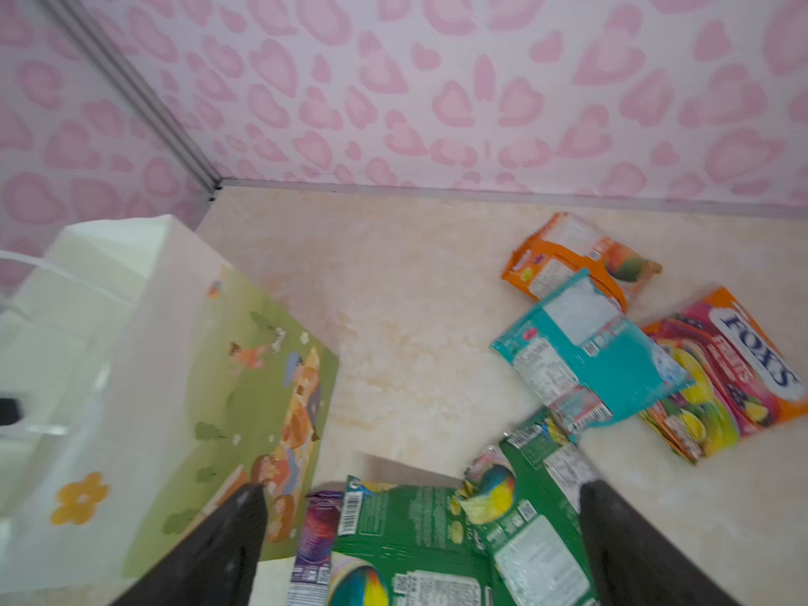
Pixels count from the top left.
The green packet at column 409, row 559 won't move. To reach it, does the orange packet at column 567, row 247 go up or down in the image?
down

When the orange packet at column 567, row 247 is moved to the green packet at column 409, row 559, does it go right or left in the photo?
left

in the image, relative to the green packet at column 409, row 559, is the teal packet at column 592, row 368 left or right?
right

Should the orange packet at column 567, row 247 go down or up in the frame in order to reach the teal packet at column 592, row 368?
down

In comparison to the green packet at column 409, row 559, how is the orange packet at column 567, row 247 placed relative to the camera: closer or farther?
farther

